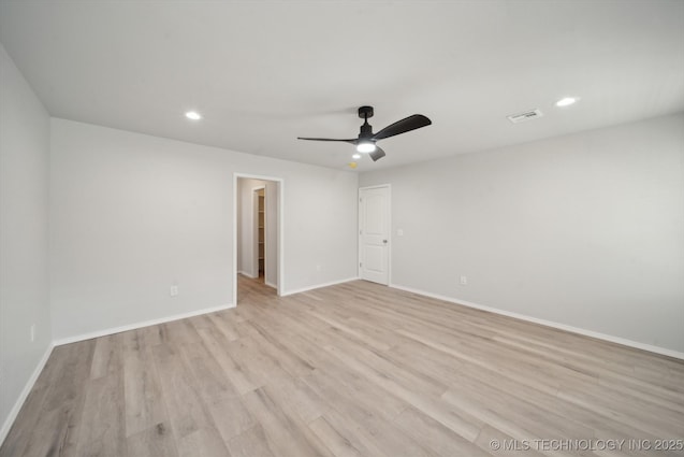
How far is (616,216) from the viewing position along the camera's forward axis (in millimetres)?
2807

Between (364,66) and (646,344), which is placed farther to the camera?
(646,344)

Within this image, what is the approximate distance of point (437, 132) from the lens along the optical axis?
3.08 m

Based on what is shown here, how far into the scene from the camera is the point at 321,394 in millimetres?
1929

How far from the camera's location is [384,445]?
1478 mm

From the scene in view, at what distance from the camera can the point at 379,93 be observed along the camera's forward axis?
2116mm

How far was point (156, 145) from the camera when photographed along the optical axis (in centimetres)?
324

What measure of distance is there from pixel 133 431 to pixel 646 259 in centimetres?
479

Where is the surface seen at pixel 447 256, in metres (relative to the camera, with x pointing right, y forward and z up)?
(1.81, 4.28, -0.48)

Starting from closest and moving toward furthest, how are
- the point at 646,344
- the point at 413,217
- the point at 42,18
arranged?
the point at 42,18 < the point at 646,344 < the point at 413,217

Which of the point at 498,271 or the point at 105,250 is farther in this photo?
the point at 498,271

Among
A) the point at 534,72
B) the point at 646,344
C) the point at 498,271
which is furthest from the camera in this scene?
the point at 498,271

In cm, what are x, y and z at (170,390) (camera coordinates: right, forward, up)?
(-135, 196, -127)

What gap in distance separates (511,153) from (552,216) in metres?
1.02

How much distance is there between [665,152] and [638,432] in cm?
271

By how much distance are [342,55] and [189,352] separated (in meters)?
2.99

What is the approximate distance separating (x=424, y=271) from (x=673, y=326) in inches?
109

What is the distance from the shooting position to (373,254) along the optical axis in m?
5.46

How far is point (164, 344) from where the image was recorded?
269 centimetres

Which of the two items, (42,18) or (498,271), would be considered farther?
(498,271)

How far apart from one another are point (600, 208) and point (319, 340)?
3591 millimetres

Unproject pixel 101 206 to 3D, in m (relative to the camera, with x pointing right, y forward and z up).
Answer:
(-2.77, 2.88, 0.25)

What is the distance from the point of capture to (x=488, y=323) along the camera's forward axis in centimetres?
332
